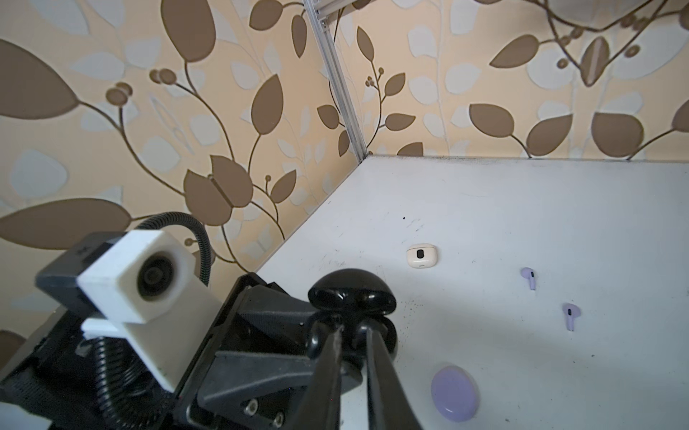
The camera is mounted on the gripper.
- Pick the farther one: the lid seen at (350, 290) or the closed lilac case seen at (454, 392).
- The closed lilac case
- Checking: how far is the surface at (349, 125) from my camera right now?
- 33.4 inches
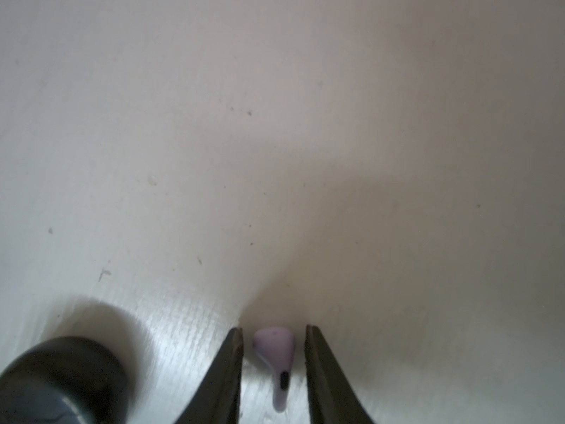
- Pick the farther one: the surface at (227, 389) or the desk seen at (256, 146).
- The desk seen at (256, 146)
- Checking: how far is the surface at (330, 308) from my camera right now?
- 4.0 inches
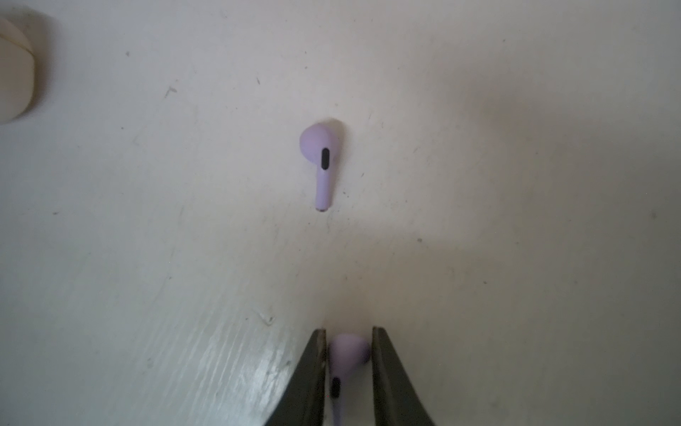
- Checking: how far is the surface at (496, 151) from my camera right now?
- 4.1 inches
